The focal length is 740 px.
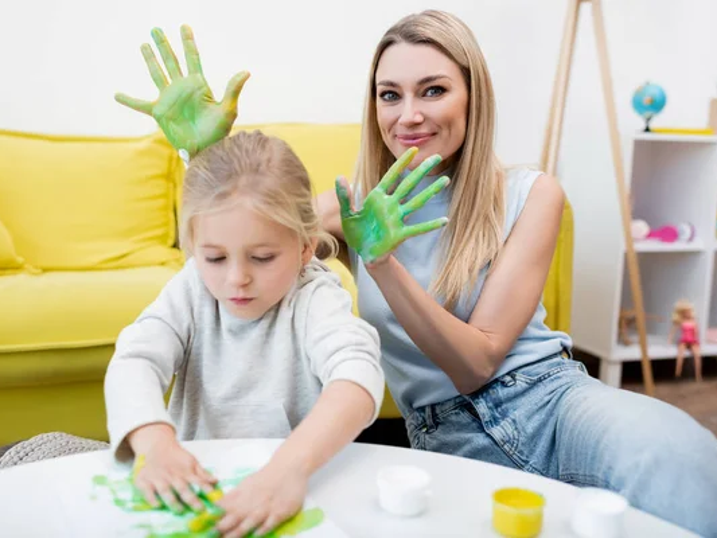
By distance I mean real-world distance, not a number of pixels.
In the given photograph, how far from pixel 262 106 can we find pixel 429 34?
154cm

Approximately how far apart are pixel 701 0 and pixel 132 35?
221 centimetres

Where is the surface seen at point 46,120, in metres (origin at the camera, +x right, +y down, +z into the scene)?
(-1.04, -0.49, 2.45)

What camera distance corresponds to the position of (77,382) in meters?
1.72

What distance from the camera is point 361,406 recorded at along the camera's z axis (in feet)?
2.61

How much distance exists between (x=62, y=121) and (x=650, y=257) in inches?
89.3

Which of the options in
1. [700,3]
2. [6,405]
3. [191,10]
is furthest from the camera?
[700,3]

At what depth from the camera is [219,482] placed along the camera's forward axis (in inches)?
28.4

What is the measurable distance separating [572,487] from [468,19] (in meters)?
2.39

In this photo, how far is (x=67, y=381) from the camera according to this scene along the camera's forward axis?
5.57 ft

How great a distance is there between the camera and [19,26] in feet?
7.78

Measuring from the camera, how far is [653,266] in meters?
2.98

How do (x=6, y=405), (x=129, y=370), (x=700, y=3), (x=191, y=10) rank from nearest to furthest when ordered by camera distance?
(x=129, y=370) < (x=6, y=405) < (x=191, y=10) < (x=700, y=3)

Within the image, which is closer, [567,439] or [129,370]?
[129,370]

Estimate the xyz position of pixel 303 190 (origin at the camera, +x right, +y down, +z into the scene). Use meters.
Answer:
(-0.07, -0.10, 0.93)

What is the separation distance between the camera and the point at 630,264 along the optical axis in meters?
2.47

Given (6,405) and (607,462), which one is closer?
(607,462)

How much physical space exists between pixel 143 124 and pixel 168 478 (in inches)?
81.2

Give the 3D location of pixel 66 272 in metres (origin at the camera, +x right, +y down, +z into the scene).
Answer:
(-0.78, 0.01, 1.99)

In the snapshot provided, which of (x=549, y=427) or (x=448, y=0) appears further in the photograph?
(x=448, y=0)

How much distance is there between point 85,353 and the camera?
65.3 inches

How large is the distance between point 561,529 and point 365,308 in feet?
2.18

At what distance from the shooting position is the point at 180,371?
972 mm
